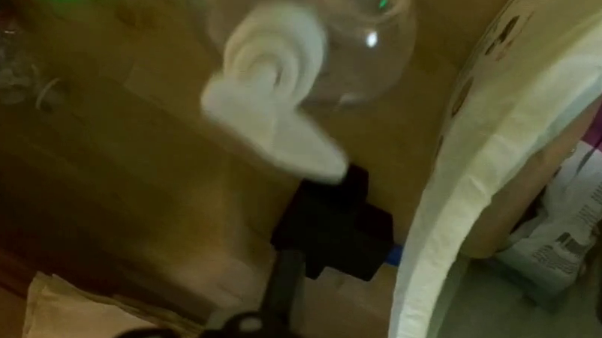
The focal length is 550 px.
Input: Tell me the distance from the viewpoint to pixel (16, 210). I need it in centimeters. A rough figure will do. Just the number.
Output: 53
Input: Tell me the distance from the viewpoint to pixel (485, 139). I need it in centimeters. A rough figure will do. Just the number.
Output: 21
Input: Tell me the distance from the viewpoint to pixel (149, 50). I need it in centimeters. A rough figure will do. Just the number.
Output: 44
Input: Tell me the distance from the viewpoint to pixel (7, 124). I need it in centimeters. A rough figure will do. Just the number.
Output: 49
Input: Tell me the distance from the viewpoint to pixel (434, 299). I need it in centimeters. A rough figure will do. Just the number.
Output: 24
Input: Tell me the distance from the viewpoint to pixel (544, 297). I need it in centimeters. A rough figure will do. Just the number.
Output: 34
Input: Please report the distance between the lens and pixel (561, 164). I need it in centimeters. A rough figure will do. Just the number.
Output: 30
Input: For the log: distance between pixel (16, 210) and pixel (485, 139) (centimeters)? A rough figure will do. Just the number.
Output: 47
